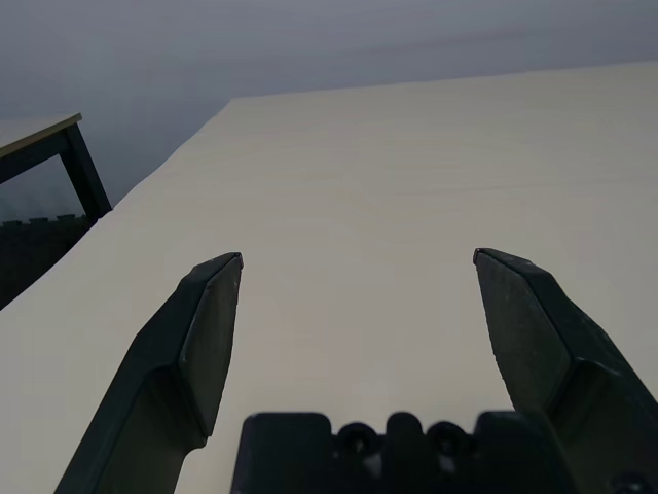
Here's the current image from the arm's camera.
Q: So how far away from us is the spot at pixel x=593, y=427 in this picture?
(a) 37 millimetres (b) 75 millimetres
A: b
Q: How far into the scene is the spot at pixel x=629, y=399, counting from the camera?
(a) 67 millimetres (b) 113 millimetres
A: a
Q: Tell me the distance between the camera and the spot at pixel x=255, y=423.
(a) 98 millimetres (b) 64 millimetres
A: b
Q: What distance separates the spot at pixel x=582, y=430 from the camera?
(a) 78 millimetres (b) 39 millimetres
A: a
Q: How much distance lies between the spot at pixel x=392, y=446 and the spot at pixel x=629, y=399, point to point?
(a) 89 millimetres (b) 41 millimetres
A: b
